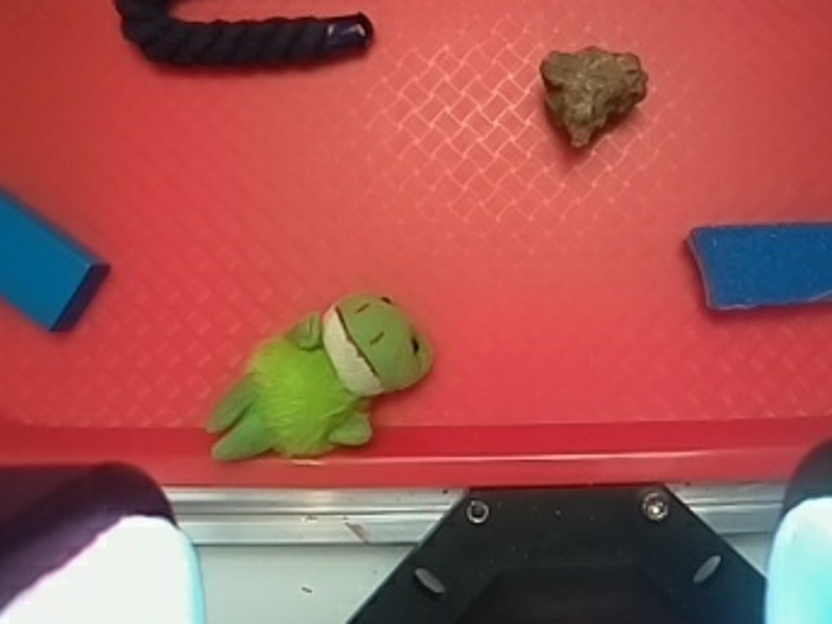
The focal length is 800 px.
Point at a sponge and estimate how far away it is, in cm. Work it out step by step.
Location: (799, 264)
Opposite edges: (796, 224), (800, 307)
Apparent span = √((800 − 796)² + (307 − 224)²) = 83 px
Real span ≈ 2.9 cm
Depth = focal length × real span / apparent span = 800 × 2.9 / 83 = 28.0 cm
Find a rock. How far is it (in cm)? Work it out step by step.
Location: (591, 90)
Opposite edges: (545, 103), (646, 90)
Apparent span = √((646 − 545)² + (103 − 90)²) = 102 px
Real span ≈ 3.6 cm
Depth = focal length × real span / apparent span = 800 × 3.6 / 102 = 28.2 cm
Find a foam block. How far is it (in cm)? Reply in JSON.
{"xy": [20, 255], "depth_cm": 28.4}
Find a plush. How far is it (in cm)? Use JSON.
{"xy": [327, 373], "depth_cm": 25.9}
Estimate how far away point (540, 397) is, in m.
0.285
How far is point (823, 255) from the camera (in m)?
0.277
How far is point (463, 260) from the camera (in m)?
0.290
